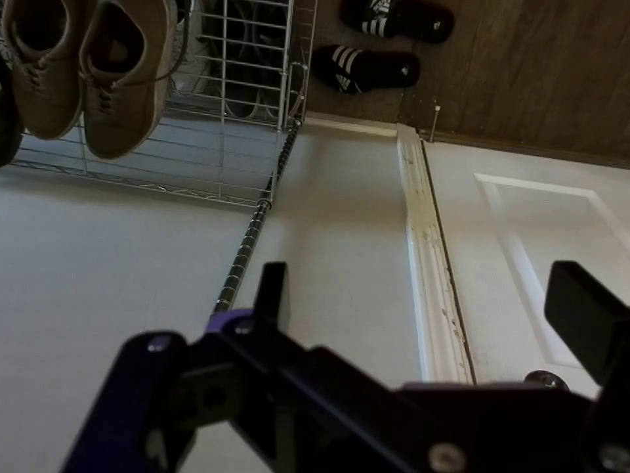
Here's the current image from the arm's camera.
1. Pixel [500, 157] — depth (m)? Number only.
1.23
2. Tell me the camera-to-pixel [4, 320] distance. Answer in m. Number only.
0.61
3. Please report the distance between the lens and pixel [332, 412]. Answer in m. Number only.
0.08
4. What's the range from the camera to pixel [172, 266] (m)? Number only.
0.72
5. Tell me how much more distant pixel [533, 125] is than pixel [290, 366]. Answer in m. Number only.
1.16
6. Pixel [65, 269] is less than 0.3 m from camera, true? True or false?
false
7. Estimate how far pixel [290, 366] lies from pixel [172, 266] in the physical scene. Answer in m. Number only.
0.66
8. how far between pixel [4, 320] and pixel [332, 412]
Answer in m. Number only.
0.65
